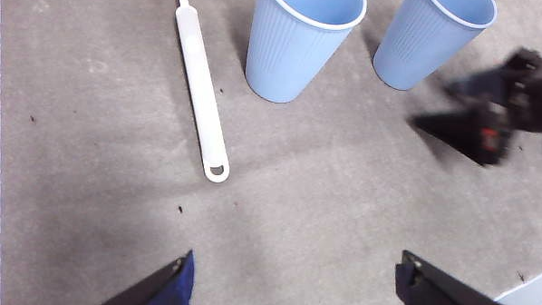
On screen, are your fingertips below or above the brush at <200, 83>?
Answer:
Below
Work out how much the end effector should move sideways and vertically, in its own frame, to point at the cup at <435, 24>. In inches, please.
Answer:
Right: 4.6 in, then up: 3.0 in
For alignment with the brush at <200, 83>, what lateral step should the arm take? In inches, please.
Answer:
Left: 3.1 in
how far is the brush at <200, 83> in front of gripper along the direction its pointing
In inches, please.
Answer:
9.1 in
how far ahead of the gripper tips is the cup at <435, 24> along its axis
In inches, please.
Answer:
10.3 in
